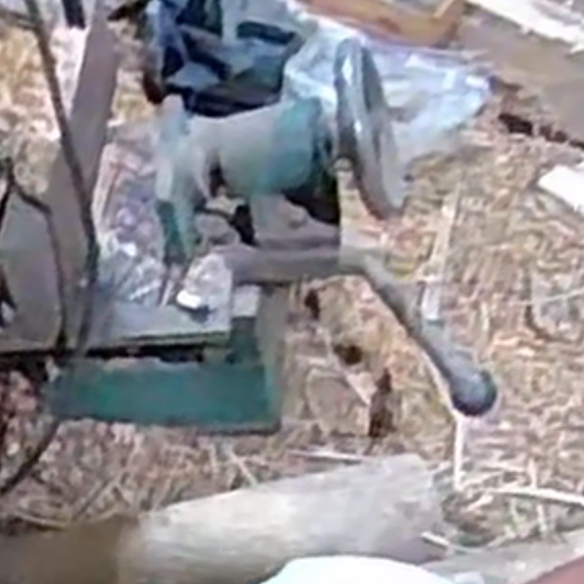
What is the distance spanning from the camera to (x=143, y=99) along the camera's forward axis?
1265mm

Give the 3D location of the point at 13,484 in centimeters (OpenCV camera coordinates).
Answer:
(-18.8, 13.0, 96.5)

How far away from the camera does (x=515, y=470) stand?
1045 mm

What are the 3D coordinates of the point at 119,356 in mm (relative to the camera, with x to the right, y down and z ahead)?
(-115, 43, 964)

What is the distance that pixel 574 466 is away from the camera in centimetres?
105.2

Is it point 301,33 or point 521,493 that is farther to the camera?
point 301,33

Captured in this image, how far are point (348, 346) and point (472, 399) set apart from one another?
183 millimetres

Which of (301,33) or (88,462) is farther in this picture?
(301,33)

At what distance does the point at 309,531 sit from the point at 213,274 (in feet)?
0.602

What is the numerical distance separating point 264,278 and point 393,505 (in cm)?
18.2

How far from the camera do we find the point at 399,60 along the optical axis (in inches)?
50.79

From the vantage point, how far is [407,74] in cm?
127.7

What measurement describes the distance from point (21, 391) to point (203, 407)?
0.412 feet

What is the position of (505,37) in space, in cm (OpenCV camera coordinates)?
(20.8, -24.6, 142.3)

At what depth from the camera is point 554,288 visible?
3.907ft

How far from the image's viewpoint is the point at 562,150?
130.5 centimetres

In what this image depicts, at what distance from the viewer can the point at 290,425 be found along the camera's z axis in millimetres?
1026

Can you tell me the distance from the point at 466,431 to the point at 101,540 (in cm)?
31.7

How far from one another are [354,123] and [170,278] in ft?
0.537

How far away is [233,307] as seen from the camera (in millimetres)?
936
